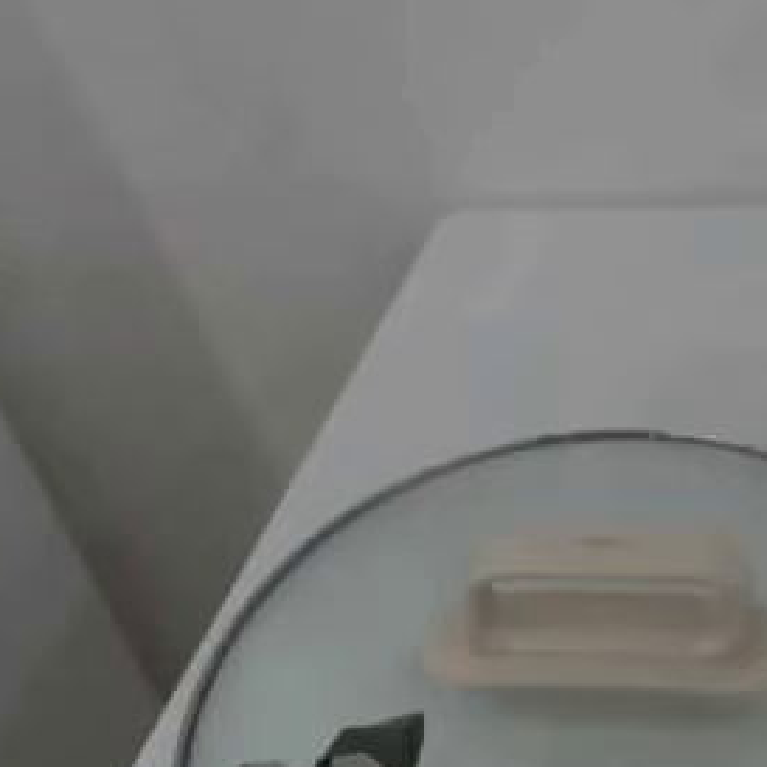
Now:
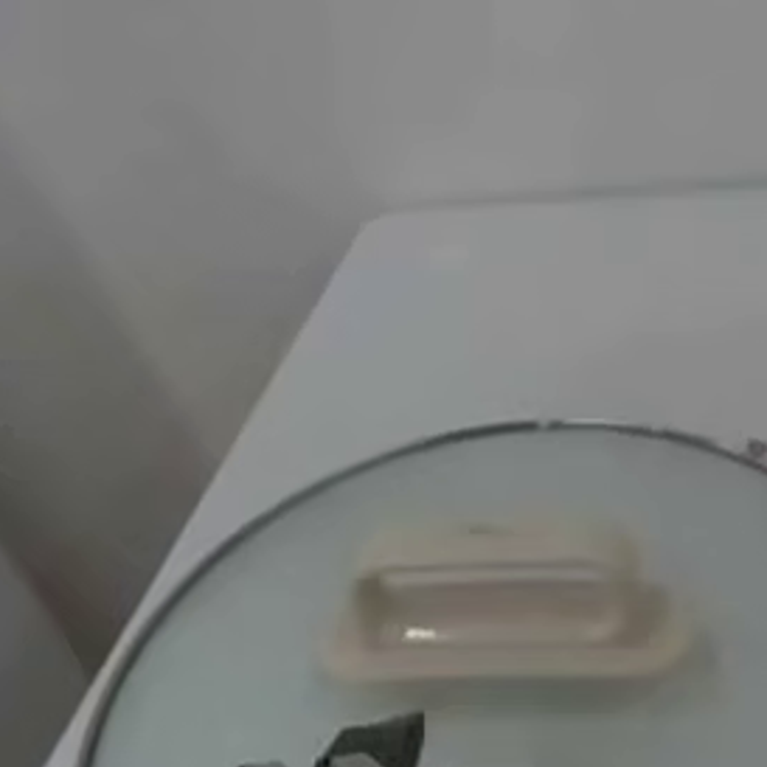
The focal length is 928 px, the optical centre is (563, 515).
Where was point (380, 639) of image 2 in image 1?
[487, 645]
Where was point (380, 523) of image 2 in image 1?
[469, 525]
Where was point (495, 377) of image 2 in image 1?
[578, 383]
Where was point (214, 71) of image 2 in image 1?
[302, 61]
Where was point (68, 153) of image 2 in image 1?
[149, 135]
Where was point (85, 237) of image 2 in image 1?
[159, 219]
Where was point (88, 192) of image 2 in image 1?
[165, 175]
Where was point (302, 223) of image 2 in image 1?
[375, 216]
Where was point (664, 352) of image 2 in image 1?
[747, 367]
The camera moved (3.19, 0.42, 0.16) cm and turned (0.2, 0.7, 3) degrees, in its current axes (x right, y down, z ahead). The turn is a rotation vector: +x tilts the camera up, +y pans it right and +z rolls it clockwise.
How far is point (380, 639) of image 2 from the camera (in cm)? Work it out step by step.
In image 1: (487, 645)
Lens distortion: small
With the camera's turn undone = (487, 645) rotated by (-0.2, -0.7, -3) degrees = (483, 653)
Disparity in x = 483 - 380 = 103 px
Pixels from centre = 483 - 563 = -80 px
Depth = (focal length · move right - pixels from centre · move ahead) / disparity = (928 · 3.19 - (-80) · 0.16) / 103 = (2960.32 - (-12.8)) / 103 = 2973.12 / 103 = 28.9 cm
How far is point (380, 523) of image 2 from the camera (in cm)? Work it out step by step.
In image 1: (469, 525)
Lens distortion: small
With the camera's turn undone = (469, 525) rotated by (-0.2, -0.7, -3) degrees = (458, 533)
Disparity in x = 458 - 380 = 78 px
Pixels from centre = 458 - 563 = -105 px
Depth = (focal length · move right - pixels from centre · move ahead) / disparity = (928 · 3.19 - (-105) · 0.16) / 78 = (2960.32 - (-16.8)) / 78 = 2977.12 / 78 = 38.2 cm
